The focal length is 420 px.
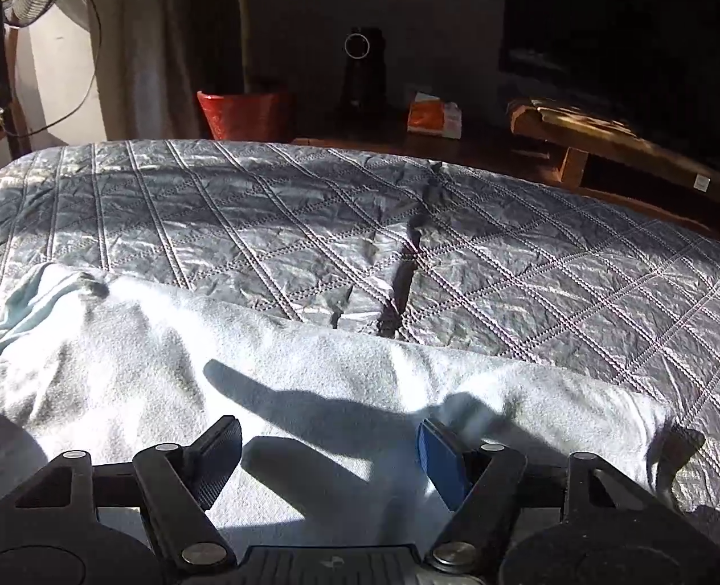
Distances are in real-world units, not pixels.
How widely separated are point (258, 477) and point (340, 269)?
0.159 m

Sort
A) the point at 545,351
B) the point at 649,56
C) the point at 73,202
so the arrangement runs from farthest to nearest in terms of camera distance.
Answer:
the point at 649,56, the point at 73,202, the point at 545,351

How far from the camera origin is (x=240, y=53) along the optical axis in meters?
0.867

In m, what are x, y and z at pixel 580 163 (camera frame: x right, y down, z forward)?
(0.459, -0.276, 0.775)

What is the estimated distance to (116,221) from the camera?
1.075 feet

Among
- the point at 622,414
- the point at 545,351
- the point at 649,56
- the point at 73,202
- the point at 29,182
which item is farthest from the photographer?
the point at 649,56

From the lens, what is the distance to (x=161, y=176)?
386 mm

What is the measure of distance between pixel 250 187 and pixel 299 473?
0.925 ft

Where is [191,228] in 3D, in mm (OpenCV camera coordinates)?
(-131, -52, 314)

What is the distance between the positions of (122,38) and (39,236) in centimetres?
87.8

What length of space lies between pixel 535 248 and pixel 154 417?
11.44 inches

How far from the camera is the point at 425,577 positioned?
49 mm

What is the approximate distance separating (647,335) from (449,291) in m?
0.147

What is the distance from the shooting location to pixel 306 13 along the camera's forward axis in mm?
871

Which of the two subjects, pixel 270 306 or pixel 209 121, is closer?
pixel 270 306

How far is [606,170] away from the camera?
2.597 ft

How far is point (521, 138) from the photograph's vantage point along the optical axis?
3.084 ft

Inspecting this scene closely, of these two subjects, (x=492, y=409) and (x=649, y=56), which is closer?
(x=492, y=409)

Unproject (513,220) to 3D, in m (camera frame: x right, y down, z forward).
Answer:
(0.132, -0.064, 0.346)

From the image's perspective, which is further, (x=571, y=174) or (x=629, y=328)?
(x=571, y=174)

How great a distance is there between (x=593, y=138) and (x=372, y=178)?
611 millimetres

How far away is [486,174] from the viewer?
16.48 inches

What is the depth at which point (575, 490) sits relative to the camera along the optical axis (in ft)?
0.226
